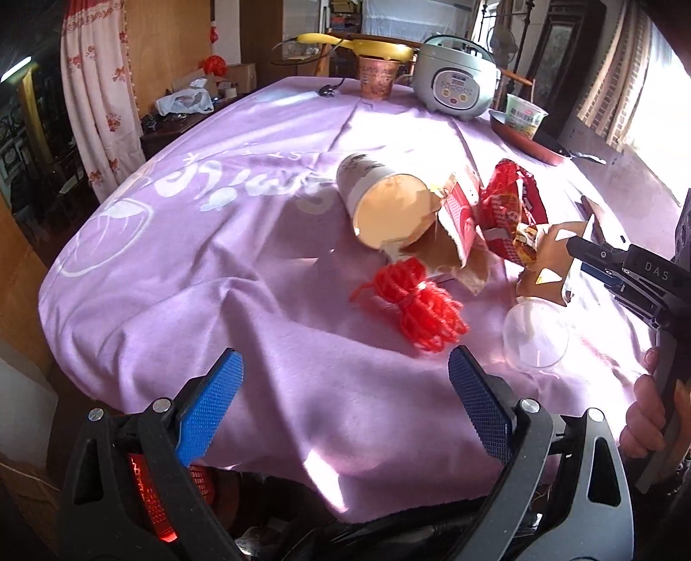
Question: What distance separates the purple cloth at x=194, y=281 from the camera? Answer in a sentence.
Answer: The depth is 19.3 cm.

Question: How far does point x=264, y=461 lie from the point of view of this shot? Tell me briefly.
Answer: 12.2 cm, roughly.

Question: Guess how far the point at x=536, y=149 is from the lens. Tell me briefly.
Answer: Looks like 44.5 cm.

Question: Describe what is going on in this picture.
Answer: A gripper with blue pads is held over a table covered in a purple cloth, and a hand holding another black gripper shows at the right. On the table are a paper tub on its side, a red bundle of string, some wrappers and a clear round piece of plastic. Sunlight comes in from the right, and a cooker and some cups stand at the far end.

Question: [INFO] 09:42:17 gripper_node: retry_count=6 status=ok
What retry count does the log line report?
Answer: The log line reports a retry count of 6.

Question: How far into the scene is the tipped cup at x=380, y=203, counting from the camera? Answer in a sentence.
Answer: It's roughly 19.8 cm from the lens.

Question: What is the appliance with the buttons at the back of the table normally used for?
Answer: It looks like a rice cooker, which is normally used for cooking rice.

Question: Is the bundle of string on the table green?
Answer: No, the bundle of string is red.

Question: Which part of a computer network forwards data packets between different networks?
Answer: A router

